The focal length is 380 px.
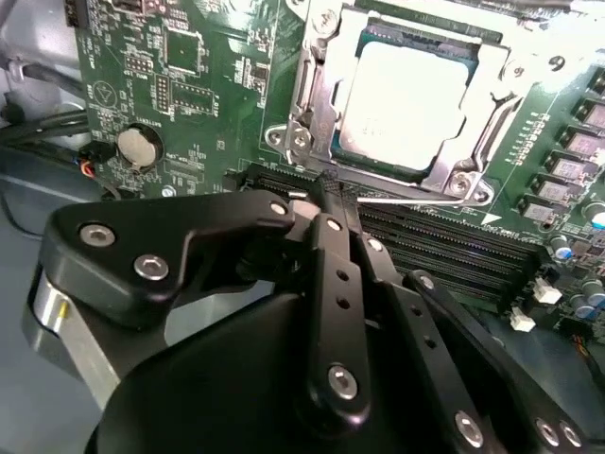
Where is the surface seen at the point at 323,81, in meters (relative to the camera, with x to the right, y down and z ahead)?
(0.009, -0.055, 0.145)

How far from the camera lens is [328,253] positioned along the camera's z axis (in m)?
0.098

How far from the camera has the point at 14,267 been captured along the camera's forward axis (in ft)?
0.546

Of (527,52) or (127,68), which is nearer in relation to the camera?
(527,52)

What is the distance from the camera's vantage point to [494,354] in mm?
94

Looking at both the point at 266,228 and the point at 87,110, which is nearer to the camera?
the point at 266,228

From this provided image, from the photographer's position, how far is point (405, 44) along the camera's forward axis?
0.132 metres

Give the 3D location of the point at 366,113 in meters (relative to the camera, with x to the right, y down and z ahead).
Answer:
(0.025, -0.044, 0.146)

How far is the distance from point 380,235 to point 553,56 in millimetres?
97

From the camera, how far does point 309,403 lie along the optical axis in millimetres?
60

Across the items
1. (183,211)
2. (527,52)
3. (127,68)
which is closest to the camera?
(183,211)

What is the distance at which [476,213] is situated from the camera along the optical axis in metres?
0.168

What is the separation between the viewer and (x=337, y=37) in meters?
0.135

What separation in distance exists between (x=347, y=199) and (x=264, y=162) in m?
0.050

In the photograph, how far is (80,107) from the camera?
202mm

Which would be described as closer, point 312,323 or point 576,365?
point 312,323

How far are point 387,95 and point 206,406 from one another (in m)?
0.122

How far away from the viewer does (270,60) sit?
15.1 centimetres

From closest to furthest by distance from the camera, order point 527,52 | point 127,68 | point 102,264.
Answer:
point 102,264
point 527,52
point 127,68

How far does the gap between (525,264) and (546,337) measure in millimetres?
50

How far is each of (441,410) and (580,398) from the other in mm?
147

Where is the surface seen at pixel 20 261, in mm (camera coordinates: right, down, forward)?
(-128, 17, 169)

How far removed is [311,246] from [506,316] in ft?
0.408
